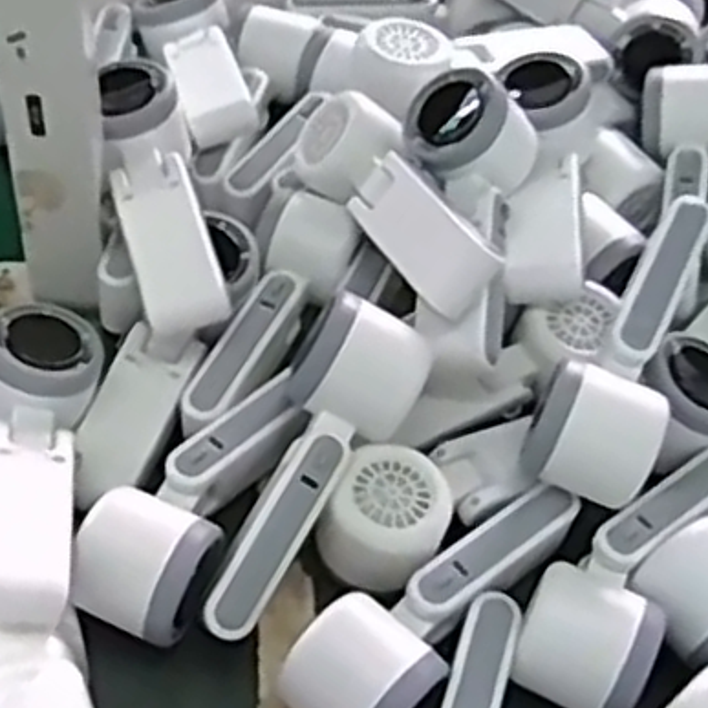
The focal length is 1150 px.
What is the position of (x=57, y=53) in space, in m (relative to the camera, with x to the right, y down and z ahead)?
(-0.132, -0.133, 0.503)

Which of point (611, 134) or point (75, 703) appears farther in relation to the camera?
point (611, 134)

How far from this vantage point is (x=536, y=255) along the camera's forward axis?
0.597 metres

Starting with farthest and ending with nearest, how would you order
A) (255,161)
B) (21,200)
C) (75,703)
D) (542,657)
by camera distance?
(255,161), (21,200), (542,657), (75,703)

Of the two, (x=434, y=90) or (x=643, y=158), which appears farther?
(x=643, y=158)

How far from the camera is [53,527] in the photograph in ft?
1.583

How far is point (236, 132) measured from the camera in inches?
26.65

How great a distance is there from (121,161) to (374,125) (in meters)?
0.136

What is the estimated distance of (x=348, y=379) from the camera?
53.4 centimetres

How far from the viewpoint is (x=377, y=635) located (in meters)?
0.474

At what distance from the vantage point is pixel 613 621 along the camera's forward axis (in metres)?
0.498

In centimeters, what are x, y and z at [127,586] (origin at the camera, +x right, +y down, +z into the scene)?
(-9.6, 9.8, 47.8)

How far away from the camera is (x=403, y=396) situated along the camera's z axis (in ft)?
1.746

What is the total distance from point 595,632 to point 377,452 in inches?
4.86

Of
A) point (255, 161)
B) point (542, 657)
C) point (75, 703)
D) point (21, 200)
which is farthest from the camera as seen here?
point (255, 161)

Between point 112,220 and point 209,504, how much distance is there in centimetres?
15.6

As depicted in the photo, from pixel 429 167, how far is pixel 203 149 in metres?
0.147

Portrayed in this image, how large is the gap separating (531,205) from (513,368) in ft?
0.291

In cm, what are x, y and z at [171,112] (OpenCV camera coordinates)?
(-9.8, -12.8, 60.6)

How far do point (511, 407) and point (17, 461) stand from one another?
246 mm

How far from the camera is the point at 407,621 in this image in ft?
1.642

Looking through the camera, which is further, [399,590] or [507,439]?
[507,439]

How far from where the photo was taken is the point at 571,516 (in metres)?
0.544
